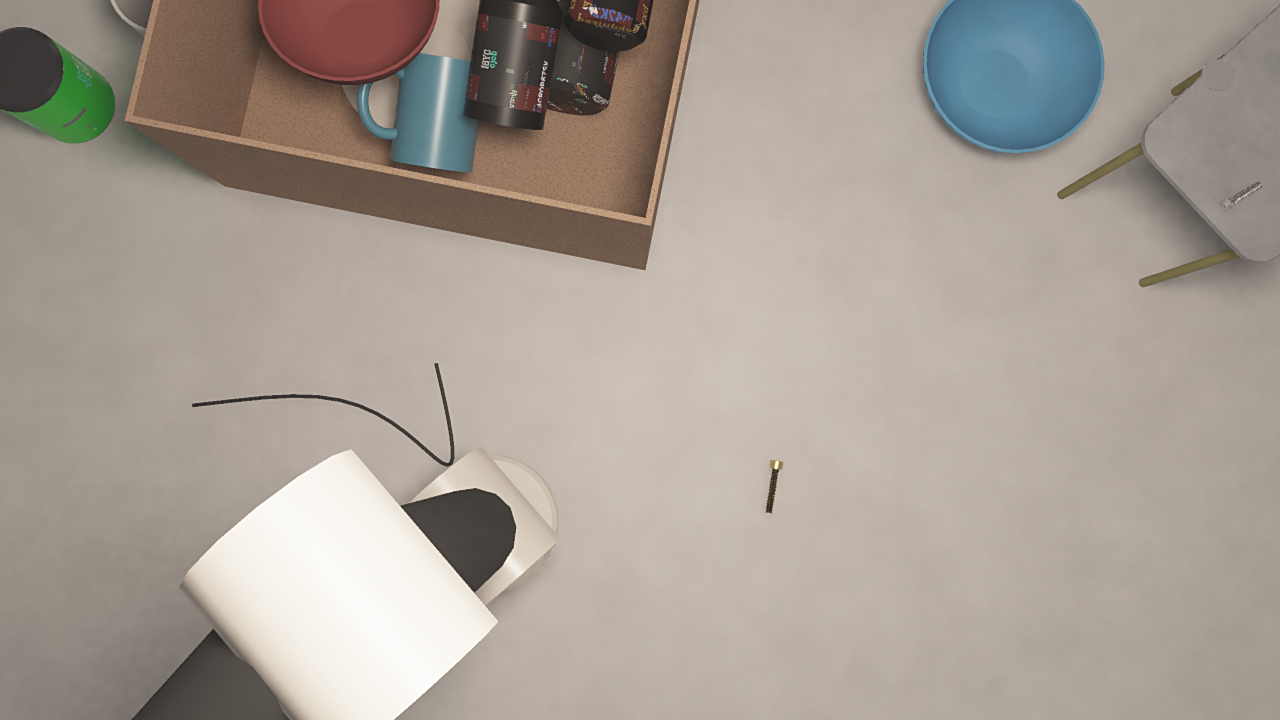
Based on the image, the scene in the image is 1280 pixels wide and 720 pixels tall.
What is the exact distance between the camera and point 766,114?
1.108 m

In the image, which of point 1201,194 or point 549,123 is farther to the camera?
point 549,123

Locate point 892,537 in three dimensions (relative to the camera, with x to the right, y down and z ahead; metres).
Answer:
(0.232, 0.163, 1.080)

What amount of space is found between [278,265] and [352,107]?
6.42 inches

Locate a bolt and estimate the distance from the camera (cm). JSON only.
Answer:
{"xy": [772, 486], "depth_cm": 107.4}

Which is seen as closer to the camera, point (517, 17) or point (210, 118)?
point (517, 17)

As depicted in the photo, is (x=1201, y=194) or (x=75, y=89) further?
(x=75, y=89)

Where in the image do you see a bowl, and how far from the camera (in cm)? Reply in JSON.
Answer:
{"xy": [1013, 71], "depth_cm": 111.1}

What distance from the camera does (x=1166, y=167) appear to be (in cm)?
89.5

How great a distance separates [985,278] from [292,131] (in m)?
0.662

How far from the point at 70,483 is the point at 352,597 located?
2.367 ft

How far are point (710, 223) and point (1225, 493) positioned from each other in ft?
1.764

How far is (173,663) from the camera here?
1.063 meters

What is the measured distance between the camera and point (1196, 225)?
1.106m

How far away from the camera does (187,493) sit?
1074 millimetres

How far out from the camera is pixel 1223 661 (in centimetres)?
107.5

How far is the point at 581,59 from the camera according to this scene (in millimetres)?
1022

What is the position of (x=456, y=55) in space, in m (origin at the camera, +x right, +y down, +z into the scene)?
(-0.172, -0.285, 1.102)

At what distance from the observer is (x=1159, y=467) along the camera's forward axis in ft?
3.570
